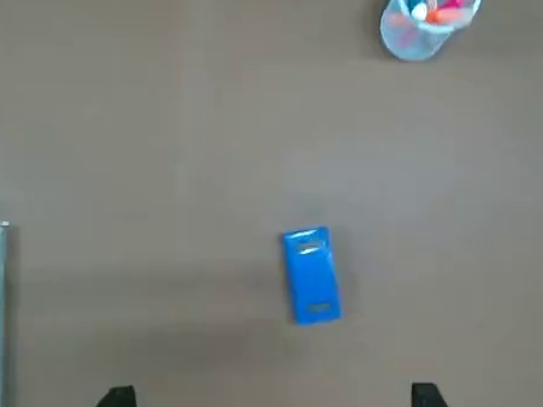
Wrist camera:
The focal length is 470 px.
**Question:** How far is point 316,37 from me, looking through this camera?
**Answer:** ~57.9 centimeters

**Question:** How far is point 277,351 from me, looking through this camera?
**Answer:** ~56.4 centimeters

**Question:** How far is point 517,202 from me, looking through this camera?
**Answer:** ~55.6 centimeters

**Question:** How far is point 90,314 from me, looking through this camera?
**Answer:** ~57.8 centimeters

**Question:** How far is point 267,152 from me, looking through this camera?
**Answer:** ~57.6 centimeters

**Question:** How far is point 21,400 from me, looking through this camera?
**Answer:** ~57.8 centimeters

